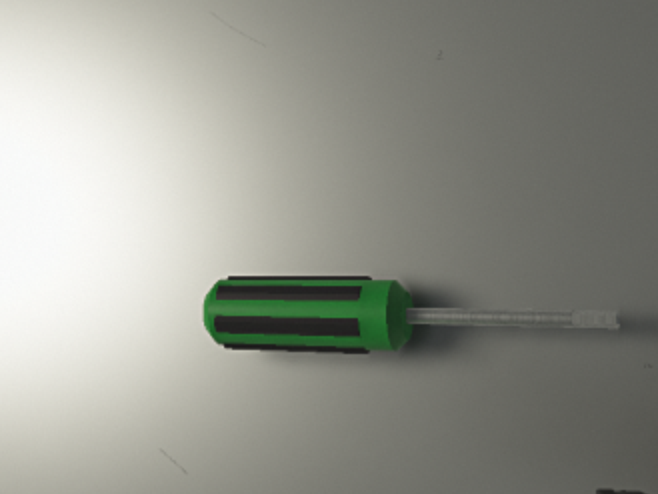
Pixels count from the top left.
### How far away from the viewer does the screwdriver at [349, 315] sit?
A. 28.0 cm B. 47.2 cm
A

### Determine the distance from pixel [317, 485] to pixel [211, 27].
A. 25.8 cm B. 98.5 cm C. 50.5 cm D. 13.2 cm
D

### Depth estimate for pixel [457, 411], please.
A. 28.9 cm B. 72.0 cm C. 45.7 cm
A

